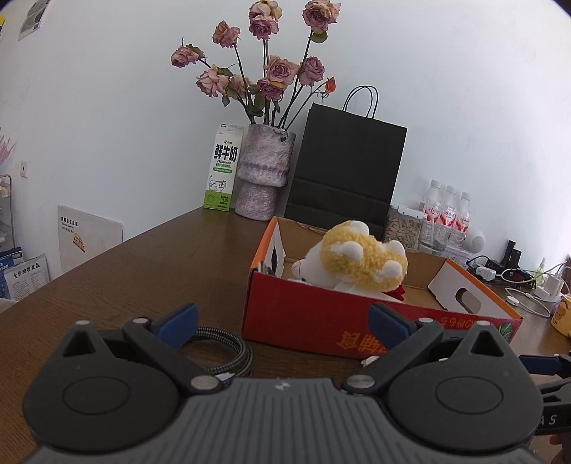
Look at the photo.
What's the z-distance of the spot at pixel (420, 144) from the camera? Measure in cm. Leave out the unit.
68.5
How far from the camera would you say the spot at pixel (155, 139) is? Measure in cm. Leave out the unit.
75.7
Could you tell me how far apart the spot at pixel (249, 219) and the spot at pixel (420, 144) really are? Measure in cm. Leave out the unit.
54.9
